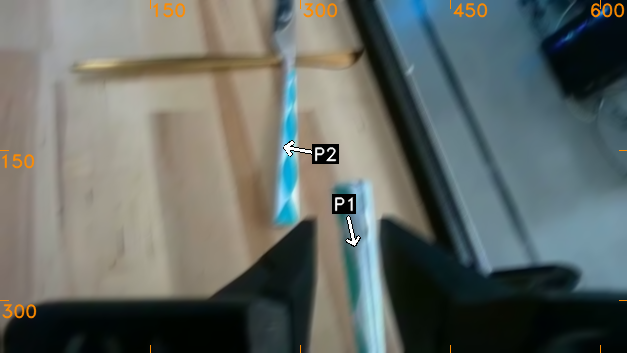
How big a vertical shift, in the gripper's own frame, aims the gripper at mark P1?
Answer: down 0.003 meters
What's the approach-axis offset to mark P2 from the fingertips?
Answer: approximately 0.116 meters
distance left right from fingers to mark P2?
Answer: left 0.034 meters
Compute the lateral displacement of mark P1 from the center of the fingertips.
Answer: right 0.001 meters
